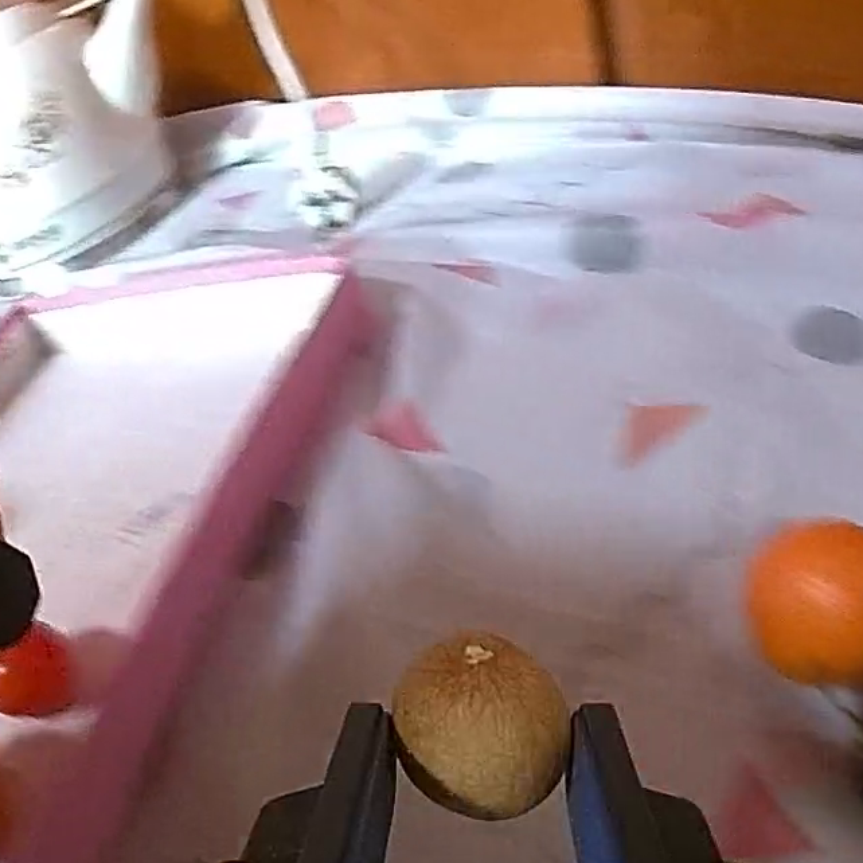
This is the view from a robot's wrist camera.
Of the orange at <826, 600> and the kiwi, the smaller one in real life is the kiwi.
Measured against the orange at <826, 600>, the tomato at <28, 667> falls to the left in the image.
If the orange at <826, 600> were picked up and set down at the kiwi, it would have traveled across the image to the left.
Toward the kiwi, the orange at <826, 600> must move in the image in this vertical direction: down.
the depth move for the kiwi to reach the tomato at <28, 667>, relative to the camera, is farther
